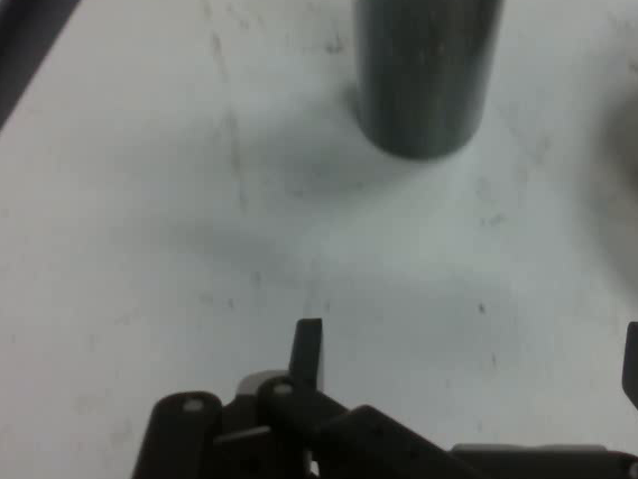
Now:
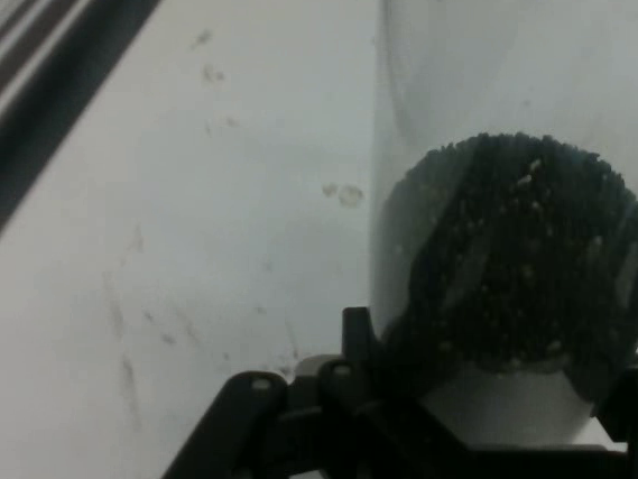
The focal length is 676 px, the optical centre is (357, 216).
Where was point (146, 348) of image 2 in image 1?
[228, 29]
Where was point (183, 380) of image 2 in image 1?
[256, 50]
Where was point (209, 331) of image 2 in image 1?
[273, 20]
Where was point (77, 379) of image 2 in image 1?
[182, 46]
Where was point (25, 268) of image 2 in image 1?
out of view
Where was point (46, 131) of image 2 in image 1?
out of view
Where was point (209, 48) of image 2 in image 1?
out of view
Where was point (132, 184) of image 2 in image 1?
out of view
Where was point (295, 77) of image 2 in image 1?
out of view
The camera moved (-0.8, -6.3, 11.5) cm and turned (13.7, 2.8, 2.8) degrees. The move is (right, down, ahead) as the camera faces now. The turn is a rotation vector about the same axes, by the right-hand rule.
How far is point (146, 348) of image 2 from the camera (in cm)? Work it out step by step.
Same point in image 1: (228, 29)
Lens distortion: small
Without the rotation = (228, 29) rotated by (-13.7, -2.8, -2.8) degrees = (194, 201)
Disparity in y = 201 − 348 = -147 px
Pixels from centre = 201 − 216 = -15 px
Depth = (focal length × move down − pixels from centre × move ahead) / disparity = (676 × (-6.3) − (-15) × 11.5) / (-147) = (-4258.8 − (-172.5)) / (-147) = -4086.3 / (-147) = 27.8 cm
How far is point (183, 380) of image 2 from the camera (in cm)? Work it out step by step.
Same point in image 1: (256, 50)
Lens distortion: small
Without the rotation = (256, 50) rotated by (-13.7, -2.8, -2.8) degrees = (221, 220)
Disparity in y = 220 − 380 = -160 px
Pixels from centre = 220 − 216 = 4 px
Depth = (focal length × move down − pixels from centre × move ahead) / disparity = (676 × (-6.3) − 4 × 11.5) / (-160) = (-4258.8 − 46) / (-160) = -4304.8 / (-160) = 26.9 cm
